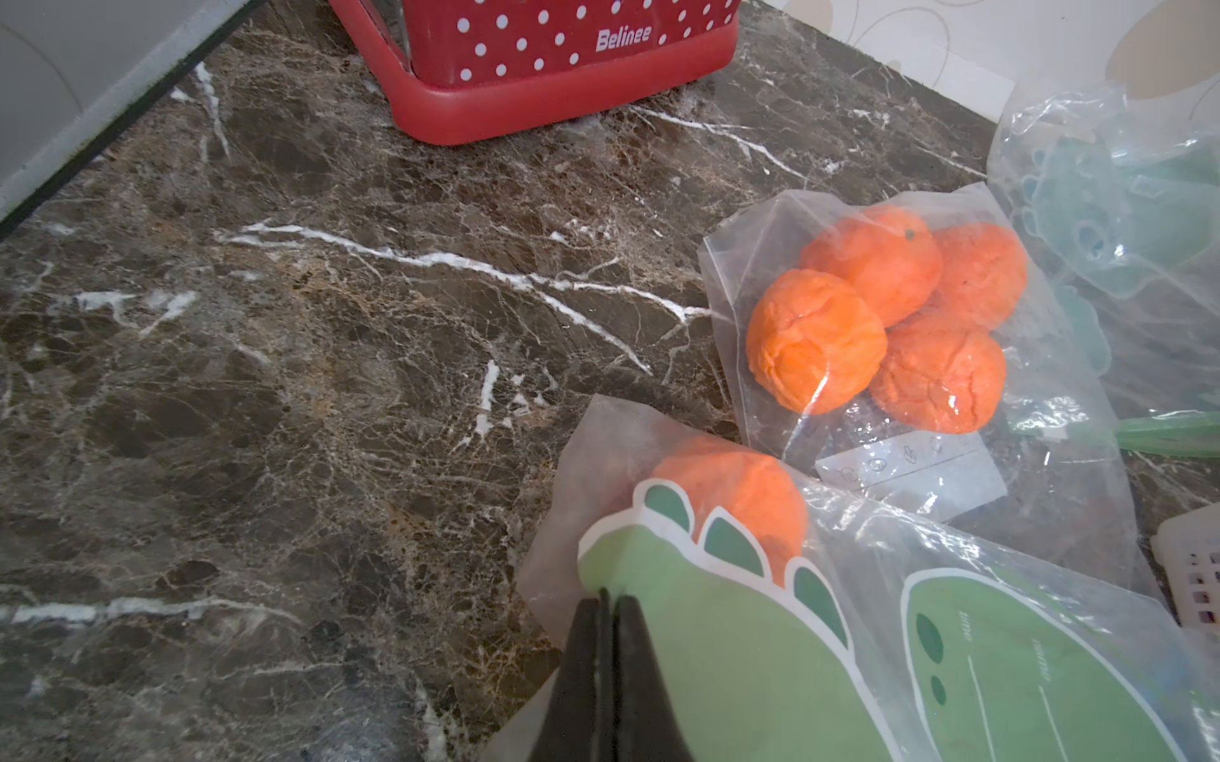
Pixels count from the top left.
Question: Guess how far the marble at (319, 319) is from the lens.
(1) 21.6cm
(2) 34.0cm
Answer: 1

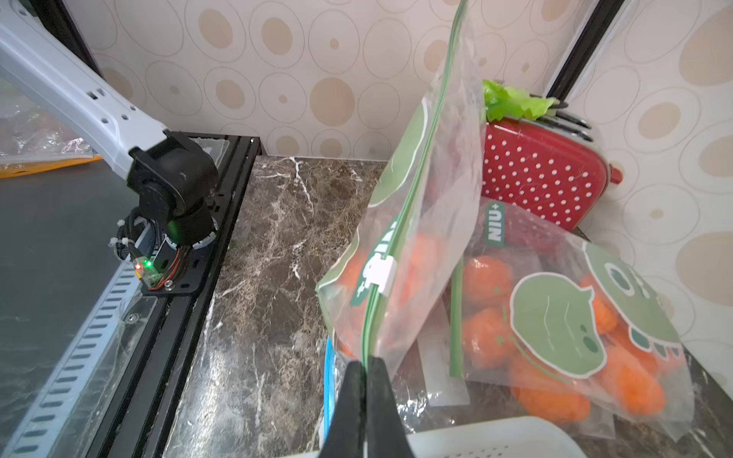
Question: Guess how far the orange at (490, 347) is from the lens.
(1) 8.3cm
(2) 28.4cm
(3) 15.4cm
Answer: 2

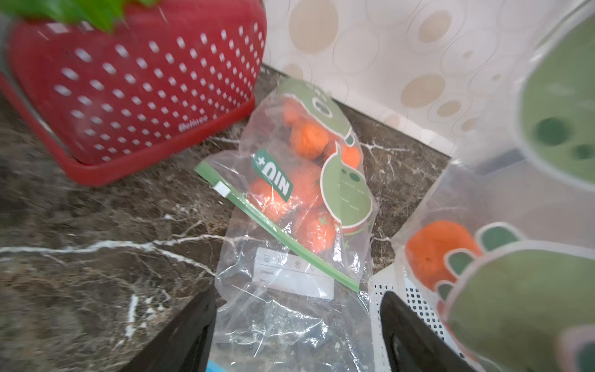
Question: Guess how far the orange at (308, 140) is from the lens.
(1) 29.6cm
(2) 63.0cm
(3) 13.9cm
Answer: 1

